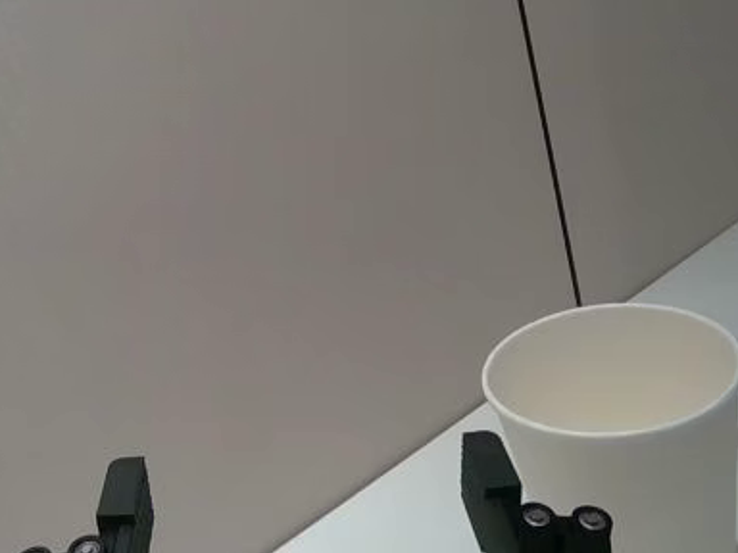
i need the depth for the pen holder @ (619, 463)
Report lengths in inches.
10.1 inches.
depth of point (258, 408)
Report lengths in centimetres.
38.4 centimetres.
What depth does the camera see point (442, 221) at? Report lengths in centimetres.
43.7 centimetres.
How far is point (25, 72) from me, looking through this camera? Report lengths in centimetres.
28.8 centimetres.
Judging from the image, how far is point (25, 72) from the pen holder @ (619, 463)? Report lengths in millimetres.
262 millimetres.
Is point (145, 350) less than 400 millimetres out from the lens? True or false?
True.
